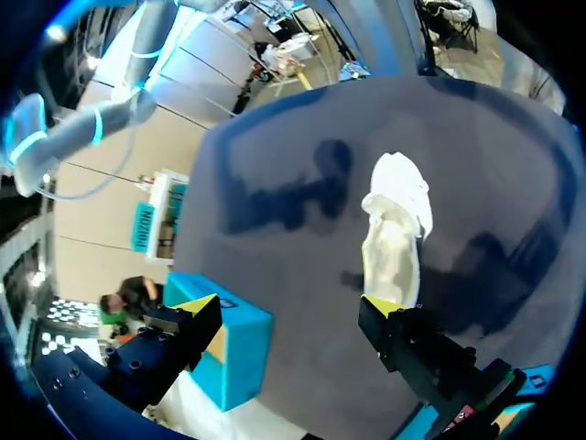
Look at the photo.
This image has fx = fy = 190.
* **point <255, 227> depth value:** 0.51 m.
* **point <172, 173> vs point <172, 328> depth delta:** 1.35 m.
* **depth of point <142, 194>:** 1.55 m.
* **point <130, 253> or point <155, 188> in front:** Point <155, 188>.
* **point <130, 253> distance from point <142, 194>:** 0.72 m.
